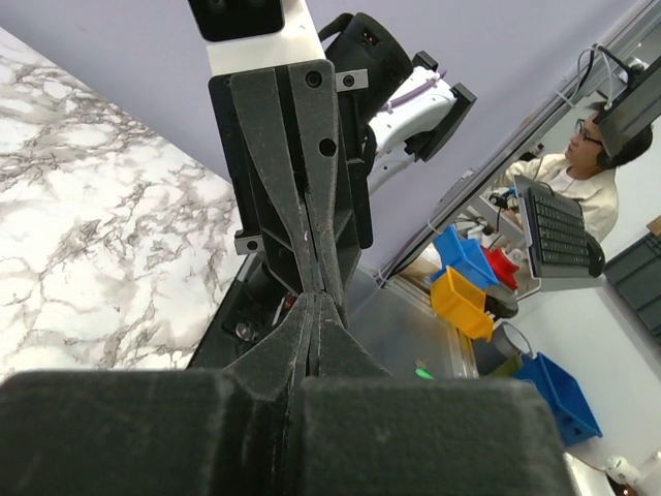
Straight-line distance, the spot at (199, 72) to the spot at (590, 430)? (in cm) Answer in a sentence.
Taking depth into account, the spot at (199, 72) and the spot at (590, 430) are 227.0 cm apart.

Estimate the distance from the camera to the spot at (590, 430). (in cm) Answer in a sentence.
Seen from the camera, the spot at (590, 430) lies at a depth of 195.4 cm.

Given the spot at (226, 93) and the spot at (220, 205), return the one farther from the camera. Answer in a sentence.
Between the spot at (220, 205) and the spot at (226, 93), the one that lies farther from the camera is the spot at (220, 205).

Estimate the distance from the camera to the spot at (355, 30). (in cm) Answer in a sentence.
The range from the camera to the spot at (355, 30) is 26.7 cm.

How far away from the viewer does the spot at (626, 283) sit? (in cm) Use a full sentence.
The distance from the camera to the spot at (626, 283) comes out to 232.4 cm.

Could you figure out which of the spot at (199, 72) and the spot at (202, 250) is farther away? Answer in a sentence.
For the spot at (199, 72) versus the spot at (202, 250), the deeper object is the spot at (199, 72).

